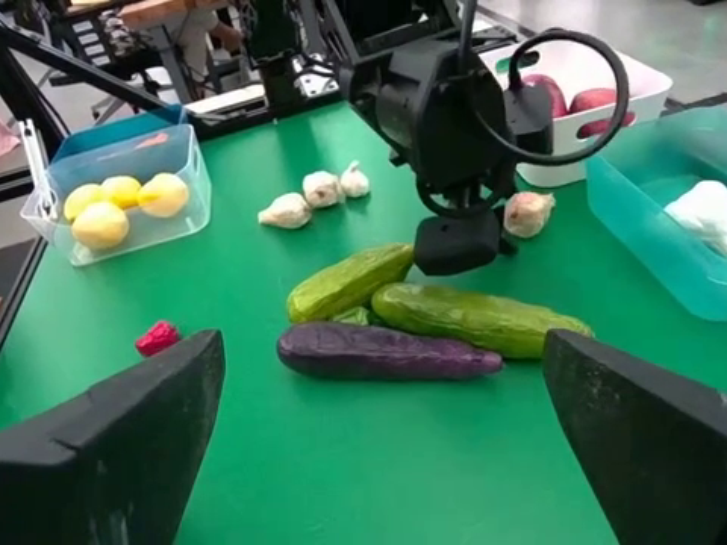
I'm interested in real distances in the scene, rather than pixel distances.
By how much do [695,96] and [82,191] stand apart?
112.47 inches

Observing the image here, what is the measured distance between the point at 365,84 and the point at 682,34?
11.790 ft

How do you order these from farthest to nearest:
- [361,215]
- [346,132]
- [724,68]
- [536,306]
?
[724,68] → [346,132] → [361,215] → [536,306]

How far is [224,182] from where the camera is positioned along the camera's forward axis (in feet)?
2.271

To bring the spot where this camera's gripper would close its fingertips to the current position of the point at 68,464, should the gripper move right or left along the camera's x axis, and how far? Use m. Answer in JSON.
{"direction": "left", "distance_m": 0.040}

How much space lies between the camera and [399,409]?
0.368 metres

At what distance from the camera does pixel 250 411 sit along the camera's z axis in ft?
1.285

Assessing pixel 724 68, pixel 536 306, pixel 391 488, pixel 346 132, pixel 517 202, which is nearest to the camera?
pixel 391 488

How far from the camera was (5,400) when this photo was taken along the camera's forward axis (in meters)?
0.454

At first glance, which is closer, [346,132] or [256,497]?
[256,497]

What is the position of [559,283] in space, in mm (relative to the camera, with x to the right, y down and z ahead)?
(167, 10, 429)

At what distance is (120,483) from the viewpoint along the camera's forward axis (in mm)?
64

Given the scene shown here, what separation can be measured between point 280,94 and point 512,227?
480 millimetres

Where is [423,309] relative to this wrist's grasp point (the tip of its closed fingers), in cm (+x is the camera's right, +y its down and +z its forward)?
(4.1, 1.1, 28.3)

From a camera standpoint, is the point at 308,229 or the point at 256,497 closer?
the point at 256,497

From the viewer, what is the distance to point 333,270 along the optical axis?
426mm

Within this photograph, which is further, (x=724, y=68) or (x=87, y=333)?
(x=724, y=68)

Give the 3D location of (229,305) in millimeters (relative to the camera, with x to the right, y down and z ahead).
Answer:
(-135, 33, 493)

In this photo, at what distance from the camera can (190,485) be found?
88 millimetres

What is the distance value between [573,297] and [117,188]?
53.9 cm

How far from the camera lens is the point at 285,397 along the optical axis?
395 mm

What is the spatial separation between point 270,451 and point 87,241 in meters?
0.384

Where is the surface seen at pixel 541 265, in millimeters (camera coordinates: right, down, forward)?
(160, -6, 451)

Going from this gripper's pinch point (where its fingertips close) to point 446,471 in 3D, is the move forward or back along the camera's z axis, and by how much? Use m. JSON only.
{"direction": "forward", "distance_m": 0.216}

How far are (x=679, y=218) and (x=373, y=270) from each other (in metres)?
0.249

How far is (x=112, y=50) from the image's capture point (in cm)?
242.1

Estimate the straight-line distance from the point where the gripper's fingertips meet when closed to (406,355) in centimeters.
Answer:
26.5
